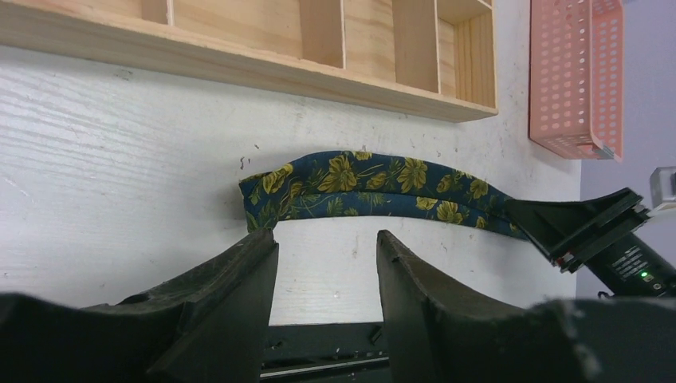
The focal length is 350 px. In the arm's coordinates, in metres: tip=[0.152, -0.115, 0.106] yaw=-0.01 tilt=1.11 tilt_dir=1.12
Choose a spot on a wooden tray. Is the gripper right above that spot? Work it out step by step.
Wooden tray: pixel (393, 55)
Spot straight below the gripper: (228, 227)
Error right in the image: about 0.153 m
Error up in the image: about 0.163 m
Image right, in the arm's axes = (cos(yaw), sin(yaw)) = (cos(-0.01), sin(-0.01)) = (1.000, -0.010)
Image up, in the arm's axes = (-sin(yaw), cos(yaw)) = (0.010, 1.000)
Move = error right * image right + error up * image up = 0.153 * (1.000, -0.010) + 0.163 * (0.010, 1.000) = (0.155, 0.161) m
New position = tip + move = (0.152, -0.115) + (0.155, 0.161) = (0.307, 0.046) m
Length of the move = sqrt(0.155^2 + 0.161^2) = 0.223 m
Lined up (within 0.02 m)? 0.223 >= 0.02, so no
